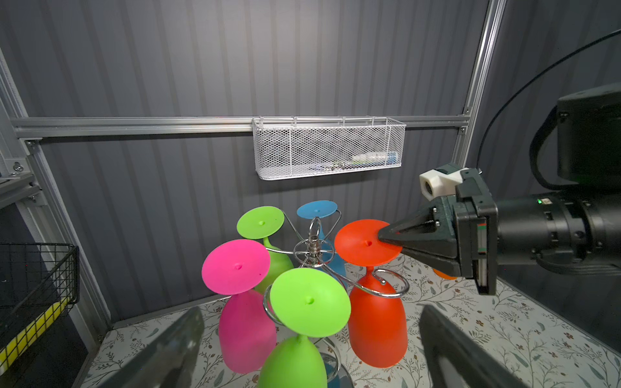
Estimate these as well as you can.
forward reach from the jaw tips to the rack at 380,294:
12 cm.
the rack at 380,294 lateral position vs fingertips:
Right: 9 cm.
